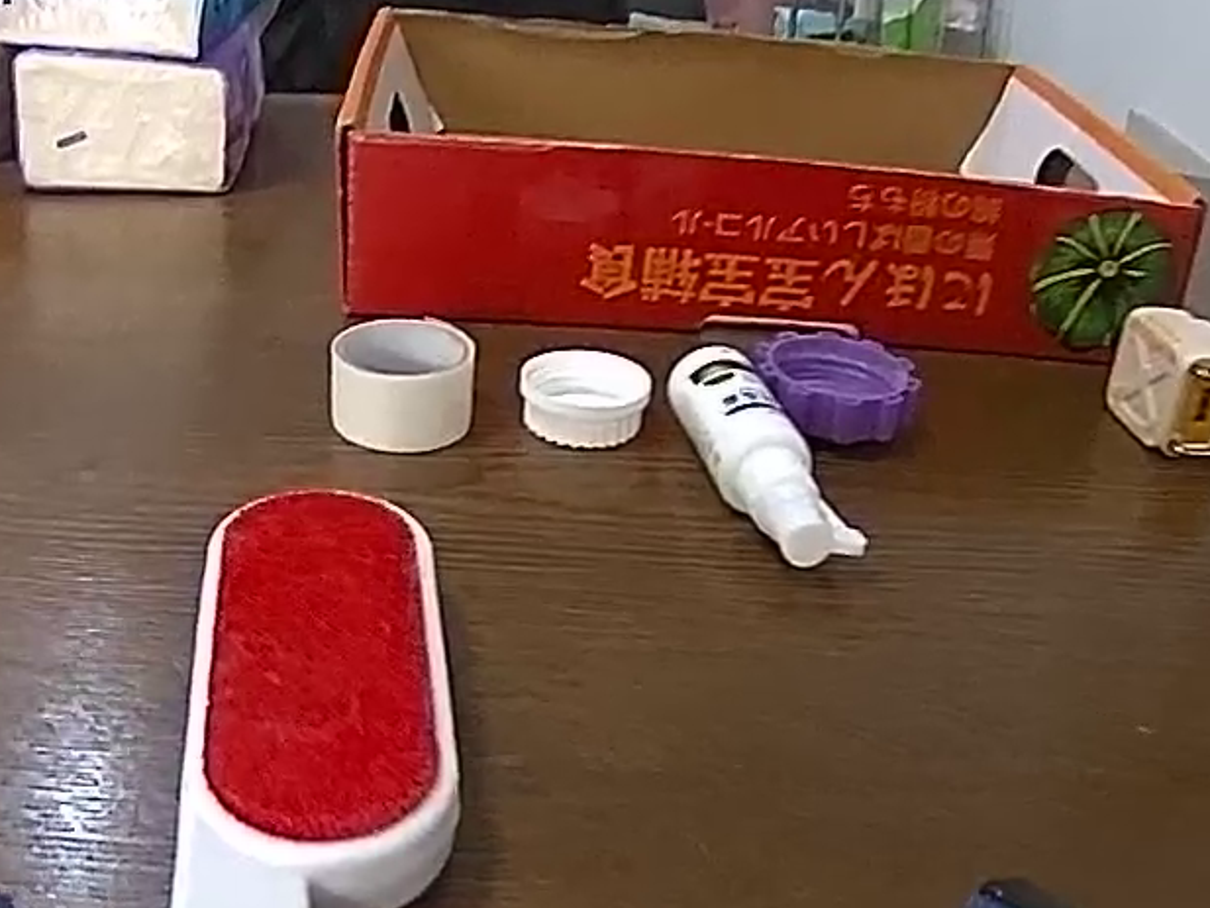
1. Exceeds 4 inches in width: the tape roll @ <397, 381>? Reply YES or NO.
NO
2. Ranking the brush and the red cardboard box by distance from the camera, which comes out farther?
red cardboard box
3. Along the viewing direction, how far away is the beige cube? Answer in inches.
18.1
